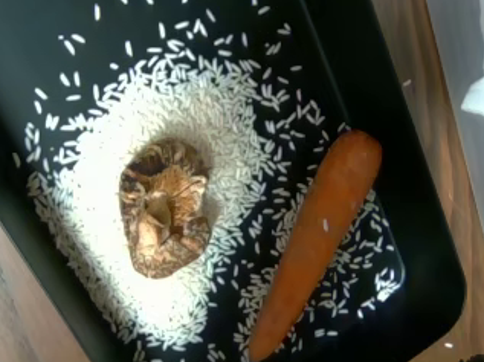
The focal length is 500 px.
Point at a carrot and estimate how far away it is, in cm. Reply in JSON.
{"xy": [339, 187], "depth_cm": 25.2}
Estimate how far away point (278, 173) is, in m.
0.267
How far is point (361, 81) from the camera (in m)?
0.255
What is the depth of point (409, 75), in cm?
28.4
